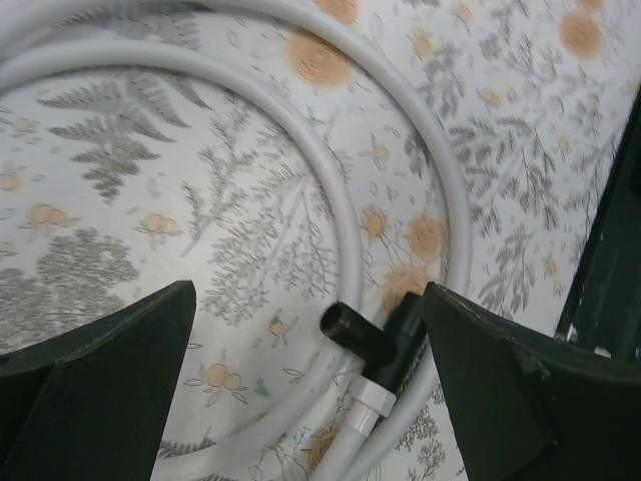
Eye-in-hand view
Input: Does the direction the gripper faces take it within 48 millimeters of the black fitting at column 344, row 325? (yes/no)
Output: no
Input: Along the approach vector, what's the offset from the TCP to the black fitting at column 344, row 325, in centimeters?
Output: 1.8 centimeters
